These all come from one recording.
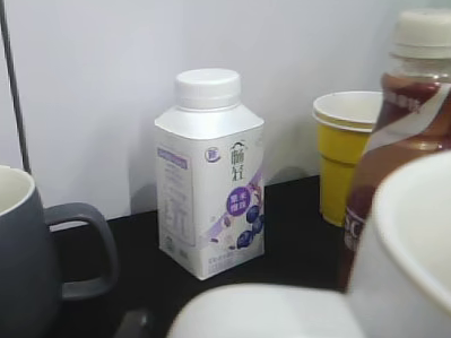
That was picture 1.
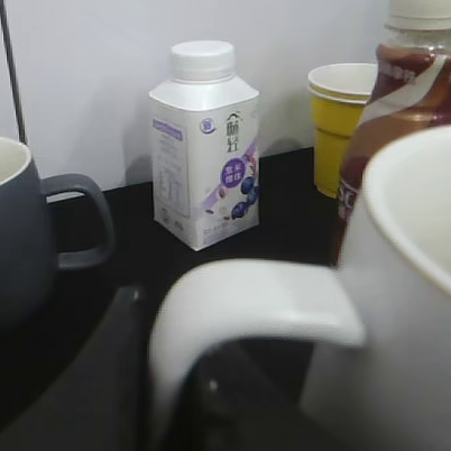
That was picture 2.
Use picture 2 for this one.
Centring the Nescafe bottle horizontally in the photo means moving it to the left.
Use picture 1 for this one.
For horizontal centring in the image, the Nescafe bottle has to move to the left.
